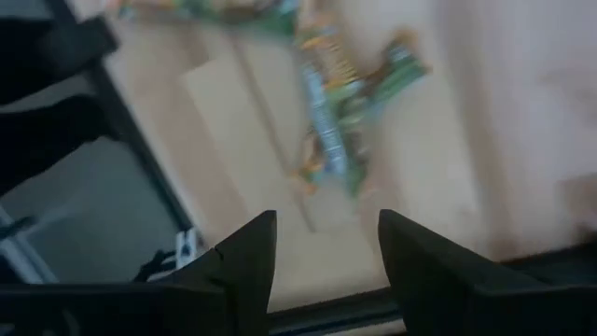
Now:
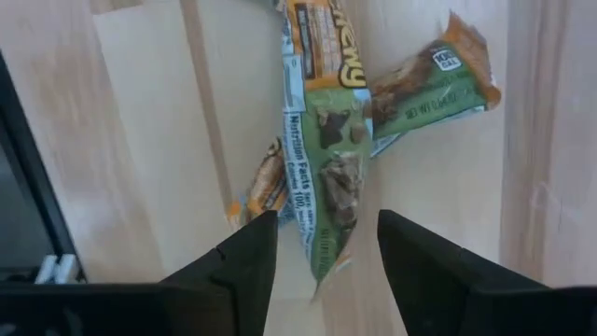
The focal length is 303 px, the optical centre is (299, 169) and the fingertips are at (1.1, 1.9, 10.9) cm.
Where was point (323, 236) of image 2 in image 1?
[351, 169]
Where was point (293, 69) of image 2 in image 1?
[313, 81]
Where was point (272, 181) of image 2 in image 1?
[314, 146]
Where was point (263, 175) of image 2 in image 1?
[308, 144]
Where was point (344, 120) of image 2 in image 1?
[348, 102]
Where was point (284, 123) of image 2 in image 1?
[313, 112]
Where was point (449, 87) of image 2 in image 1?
[401, 70]
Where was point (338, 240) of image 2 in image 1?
[360, 170]
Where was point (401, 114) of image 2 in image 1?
[379, 91]
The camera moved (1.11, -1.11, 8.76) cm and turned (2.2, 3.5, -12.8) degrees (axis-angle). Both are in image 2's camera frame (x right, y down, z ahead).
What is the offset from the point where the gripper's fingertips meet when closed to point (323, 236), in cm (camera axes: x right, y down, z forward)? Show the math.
In image 1: (351, 169)
Lens distortion: small
Corrected for the turn = (351, 169) rotated by (-2.2, -3.5, 12.8) degrees = (330, 190)
Parallax in y = 190 - 236 = -46 px
Pixels from centre = 190 - 169 = 21 px
Depth = (focal length × move down - pixels from centre × move ahead) / parallax = (303 × (-1.11) - 21 × 8.76) / (-46) = (-336.33 - 183.96) / (-46) = -520.29 / (-46) = 11.3 cm
Right of the camera = (x - centre x) × depth / focal length = (323 - 299) × 11.3 / 303 = 0.9 cm
Down from the camera = (y - centre y) × depth / focal length = (236 - 169) × 11.3 / 303 = 2.5 cm
From the fingertips = (right, down, depth) - fingertips = (0.9, 2.5, 11.3) - (1.1, 1.9, 10.9) = (-0.2, 0.6, 0.4) cm
Between the fingers? yes
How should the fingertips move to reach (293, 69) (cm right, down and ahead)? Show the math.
In image 1: (313, 81)
Lens distortion: small
Corrected for the turn = (313, 81) rotated by (-2.2, -3.5, 12.8) degrees = (312, 97)
Parallax in y = 97 - 69 = 28 px
Pixels from centre = 97 - 169 = -72 px
Depth = (focal length × move down - pixels from centre × move ahead) / parallax = (303 × (-1.11) - (-72) × 8.76) / 28 = (-336.33 - (-630.72)) / 28 = 294.39 / 28 = 10.5 cm
Right of the camera = (x - centre x) × depth / focal length = (293 - 299) × 10.5 / 303 = -0.2 cm
Down from the camera = (y - centre y) × depth / focal length = (69 - 169) × 10.5 / 303 = -3.5 cm
From the fingertips = (right, down, depth) - fingertips = (-0.2, -3.5, 10.5) - (1.1, 1.9, 10.9) = (-1.3, -5.4, -0.4) cm
Between the fingers? no
